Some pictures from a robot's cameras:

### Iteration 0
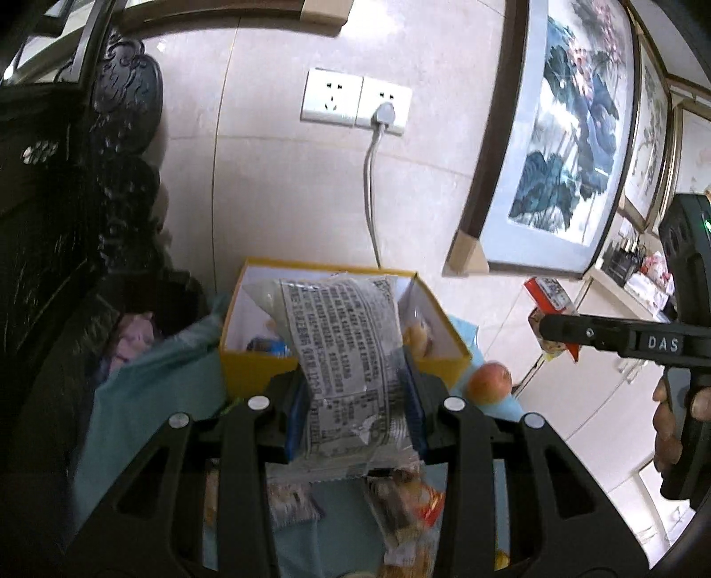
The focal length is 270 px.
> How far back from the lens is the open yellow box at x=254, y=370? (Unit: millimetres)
286 mm

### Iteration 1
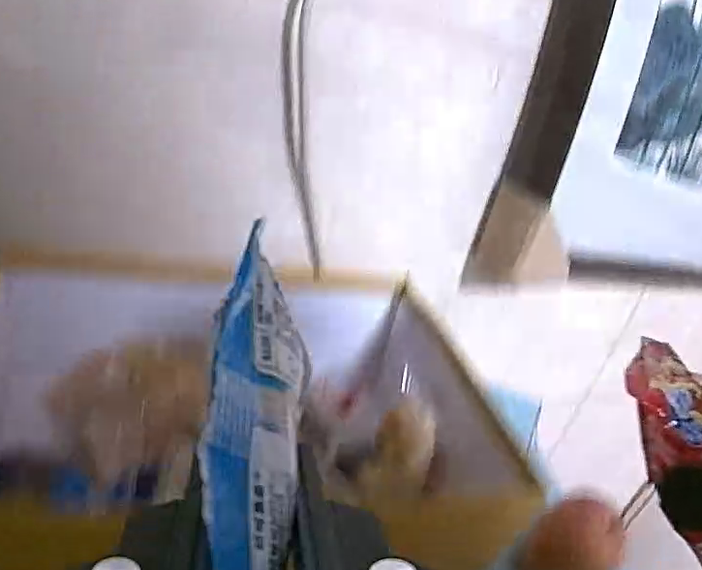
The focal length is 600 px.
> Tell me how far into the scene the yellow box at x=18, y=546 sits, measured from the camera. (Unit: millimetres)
218 mm
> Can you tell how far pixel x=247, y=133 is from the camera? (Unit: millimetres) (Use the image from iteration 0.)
353 mm
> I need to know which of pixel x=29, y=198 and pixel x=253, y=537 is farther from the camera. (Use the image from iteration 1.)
pixel x=29, y=198
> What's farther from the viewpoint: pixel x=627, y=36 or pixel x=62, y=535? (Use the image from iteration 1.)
pixel x=627, y=36
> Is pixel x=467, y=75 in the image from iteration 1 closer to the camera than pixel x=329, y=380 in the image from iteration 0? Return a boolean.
false
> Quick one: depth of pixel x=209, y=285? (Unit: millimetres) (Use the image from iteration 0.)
474 mm
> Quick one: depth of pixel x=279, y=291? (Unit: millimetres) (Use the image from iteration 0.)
106 mm
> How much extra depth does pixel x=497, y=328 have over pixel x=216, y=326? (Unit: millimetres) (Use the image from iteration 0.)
368 mm
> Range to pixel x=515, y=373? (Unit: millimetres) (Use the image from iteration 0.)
1034 mm
